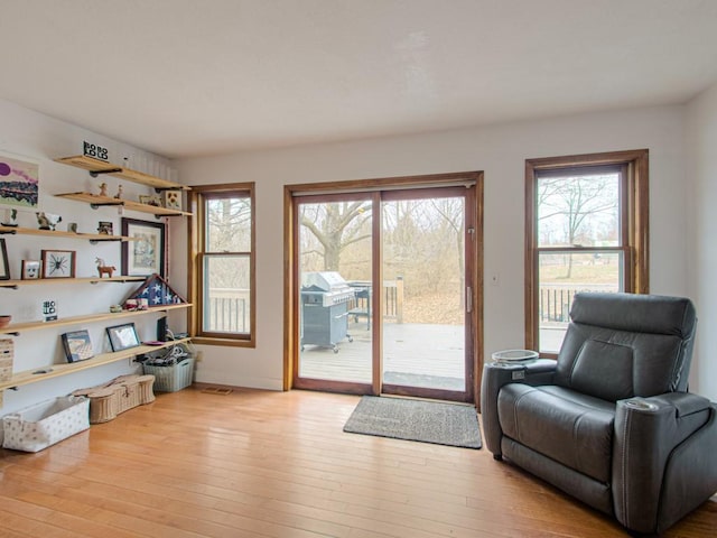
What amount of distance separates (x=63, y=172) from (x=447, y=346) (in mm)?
3947

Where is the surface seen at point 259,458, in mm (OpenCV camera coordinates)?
(-704, 1348, 2498)

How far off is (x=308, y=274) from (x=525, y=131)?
2584 mm

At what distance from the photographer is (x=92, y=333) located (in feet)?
11.1

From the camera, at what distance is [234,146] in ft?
12.6

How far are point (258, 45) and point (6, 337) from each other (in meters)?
2.90

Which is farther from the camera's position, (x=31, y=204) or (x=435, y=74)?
(x=31, y=204)

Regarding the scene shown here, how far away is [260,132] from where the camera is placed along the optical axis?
11.3 feet

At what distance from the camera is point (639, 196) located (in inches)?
116

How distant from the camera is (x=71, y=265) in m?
3.11

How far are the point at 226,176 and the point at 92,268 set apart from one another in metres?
1.64

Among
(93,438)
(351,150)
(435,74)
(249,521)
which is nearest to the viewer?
(249,521)

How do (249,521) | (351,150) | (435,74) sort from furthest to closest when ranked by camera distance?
(351,150), (435,74), (249,521)

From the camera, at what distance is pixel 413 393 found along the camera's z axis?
11.9ft

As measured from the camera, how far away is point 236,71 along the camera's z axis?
234cm

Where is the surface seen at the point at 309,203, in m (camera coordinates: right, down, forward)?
(-0.55, -0.73, 3.95)

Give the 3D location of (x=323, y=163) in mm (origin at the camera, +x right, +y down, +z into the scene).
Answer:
(-377, -1131, 3760)

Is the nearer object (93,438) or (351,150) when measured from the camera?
(93,438)

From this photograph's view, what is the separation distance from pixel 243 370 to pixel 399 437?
2.05 m

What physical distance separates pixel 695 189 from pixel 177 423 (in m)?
4.68

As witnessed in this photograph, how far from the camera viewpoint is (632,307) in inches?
94.4

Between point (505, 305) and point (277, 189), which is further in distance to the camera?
point (277, 189)

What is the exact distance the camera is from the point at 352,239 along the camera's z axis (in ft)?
12.6
